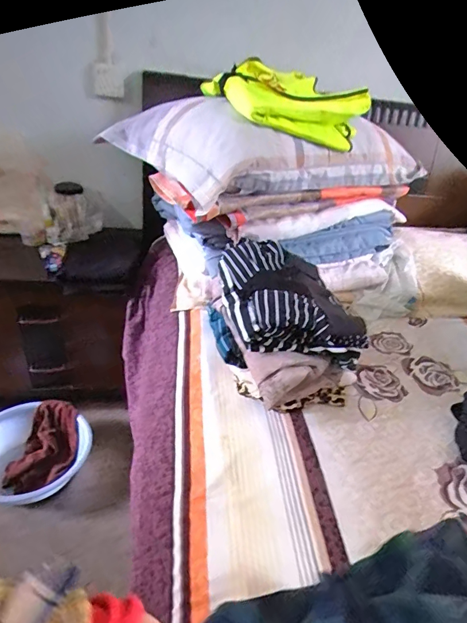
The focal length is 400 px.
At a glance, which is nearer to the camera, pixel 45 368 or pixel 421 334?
pixel 421 334

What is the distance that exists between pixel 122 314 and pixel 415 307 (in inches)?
33.17

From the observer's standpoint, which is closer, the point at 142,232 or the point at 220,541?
the point at 220,541

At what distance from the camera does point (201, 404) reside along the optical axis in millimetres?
695

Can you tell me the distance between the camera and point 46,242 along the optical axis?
1288mm

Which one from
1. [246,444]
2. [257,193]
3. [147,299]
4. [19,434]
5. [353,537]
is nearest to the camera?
[353,537]

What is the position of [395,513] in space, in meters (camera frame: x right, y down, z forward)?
(0.220, 0.275, 0.545)

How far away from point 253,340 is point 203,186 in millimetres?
287

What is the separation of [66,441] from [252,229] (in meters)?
0.95

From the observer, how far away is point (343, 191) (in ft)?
3.14

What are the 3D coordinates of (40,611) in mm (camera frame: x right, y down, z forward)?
(-123, 191, 255)

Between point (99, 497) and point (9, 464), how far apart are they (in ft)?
1.00

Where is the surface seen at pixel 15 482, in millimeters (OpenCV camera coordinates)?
(-644, 503, 1184)

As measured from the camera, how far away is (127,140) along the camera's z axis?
965mm

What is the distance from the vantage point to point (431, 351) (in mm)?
924

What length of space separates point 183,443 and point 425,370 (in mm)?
542

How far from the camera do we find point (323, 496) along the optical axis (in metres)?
0.56

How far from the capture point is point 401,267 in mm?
1138

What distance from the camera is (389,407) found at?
743 mm

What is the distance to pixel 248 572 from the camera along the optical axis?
0.48 metres

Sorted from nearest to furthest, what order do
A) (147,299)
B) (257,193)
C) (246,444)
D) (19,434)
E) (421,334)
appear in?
(246,444)
(257,193)
(421,334)
(147,299)
(19,434)

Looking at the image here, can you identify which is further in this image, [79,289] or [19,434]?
[19,434]

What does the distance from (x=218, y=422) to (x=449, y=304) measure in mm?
755
